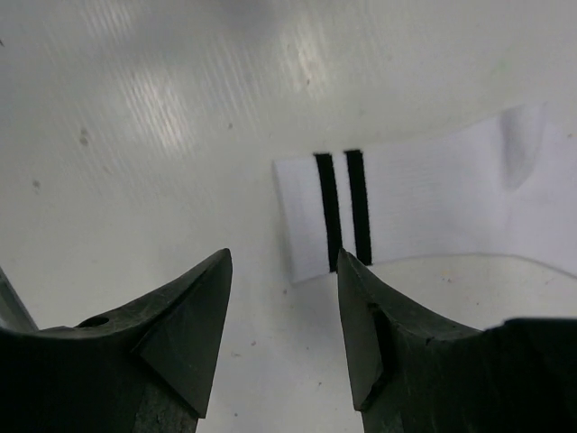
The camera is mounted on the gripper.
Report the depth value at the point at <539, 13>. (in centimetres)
Roughly 20.1 centimetres.
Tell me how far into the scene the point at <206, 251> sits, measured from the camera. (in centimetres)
About 22.1 centimetres.
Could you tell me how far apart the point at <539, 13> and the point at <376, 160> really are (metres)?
Approximately 0.124 metres.
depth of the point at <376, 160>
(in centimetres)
The depth is 21.4 centimetres.
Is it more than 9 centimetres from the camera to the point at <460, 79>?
Yes
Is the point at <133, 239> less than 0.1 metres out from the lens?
No
